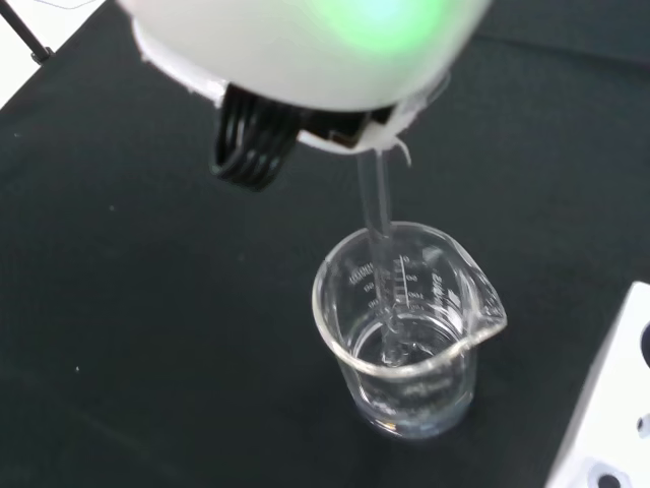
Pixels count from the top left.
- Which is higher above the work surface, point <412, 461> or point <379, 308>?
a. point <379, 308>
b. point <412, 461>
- a
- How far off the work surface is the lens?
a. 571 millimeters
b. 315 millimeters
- b
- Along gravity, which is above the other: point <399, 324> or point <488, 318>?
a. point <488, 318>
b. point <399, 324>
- a
